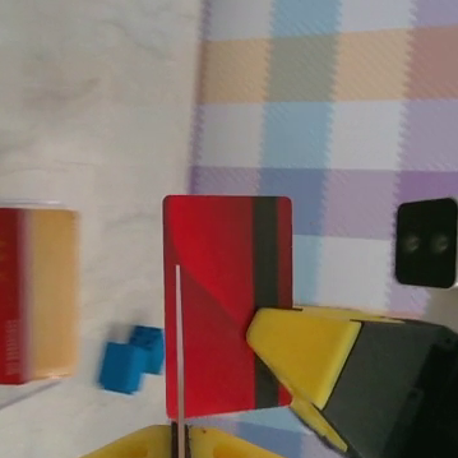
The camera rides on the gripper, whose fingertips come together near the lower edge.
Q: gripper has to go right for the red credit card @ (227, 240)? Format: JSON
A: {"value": true}
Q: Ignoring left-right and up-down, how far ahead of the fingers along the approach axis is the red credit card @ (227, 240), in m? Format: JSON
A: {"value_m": 0.110}
